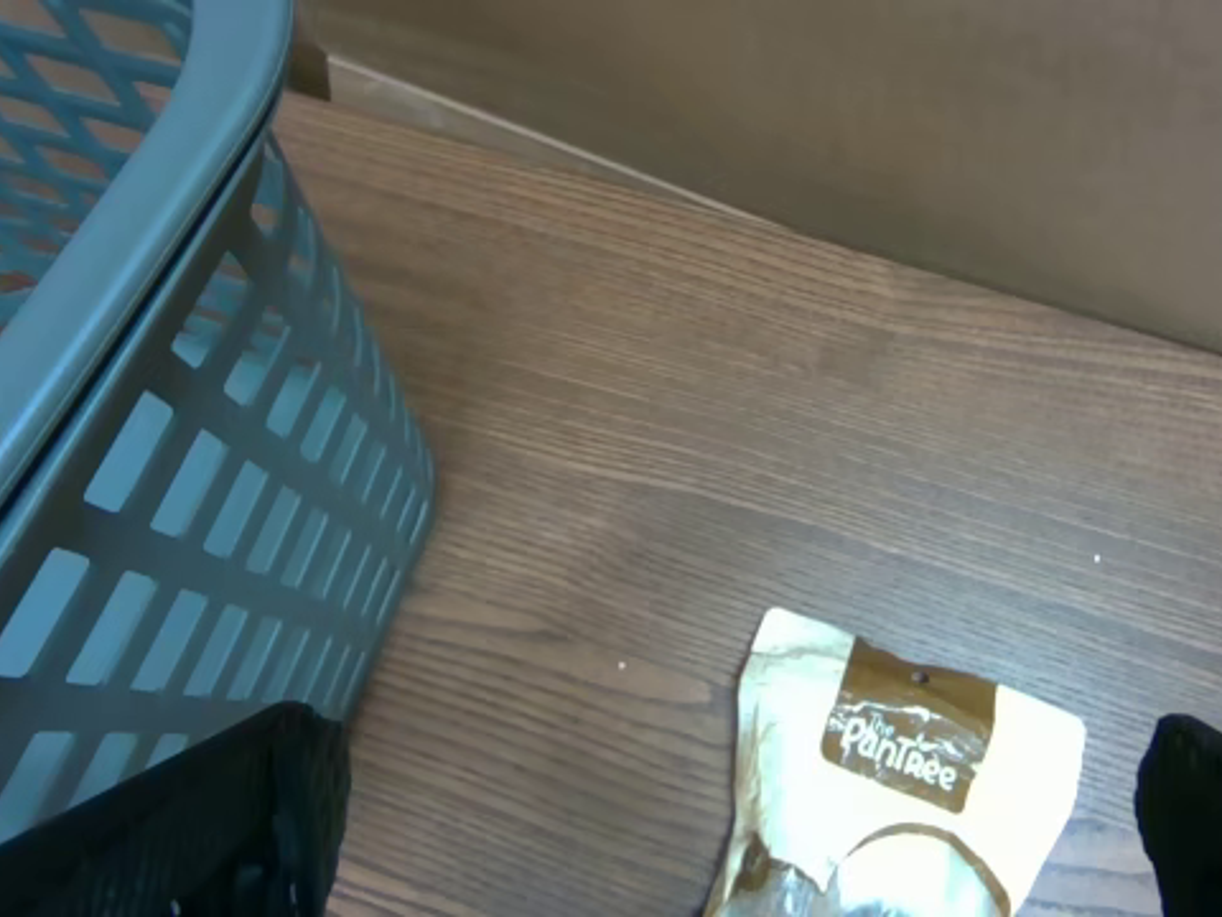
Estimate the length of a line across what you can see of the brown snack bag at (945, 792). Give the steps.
Physical span: about 14.9 cm
Edge pixels: (736, 761), (1071, 811)
Apparent span = sqrt((1071 - 736)^2 + (811 - 761)^2) = 339 px
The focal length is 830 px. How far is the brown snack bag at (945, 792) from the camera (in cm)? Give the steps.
Distance = focal length * physical span / apparent span = 830 * 14.9 / 339 = 36.5 cm
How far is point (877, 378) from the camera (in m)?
0.449
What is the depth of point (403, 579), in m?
0.368
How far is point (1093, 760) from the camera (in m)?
0.380
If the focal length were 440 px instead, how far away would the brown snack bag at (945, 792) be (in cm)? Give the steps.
Distance = focal length * physical span / apparent span = 440 * 14.9 / 339 = 19.3 cm
